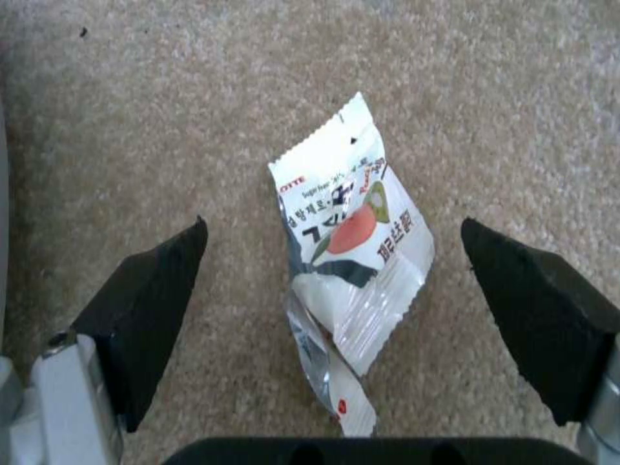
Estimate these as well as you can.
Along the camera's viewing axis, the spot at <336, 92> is 16.0 centimetres out.
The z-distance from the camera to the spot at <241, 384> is 11.7 centimetres.
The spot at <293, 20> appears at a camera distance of 18.0 centimetres.
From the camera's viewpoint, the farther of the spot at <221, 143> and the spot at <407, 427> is the spot at <221, 143>.
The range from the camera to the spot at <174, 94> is 16.6 centimetres.
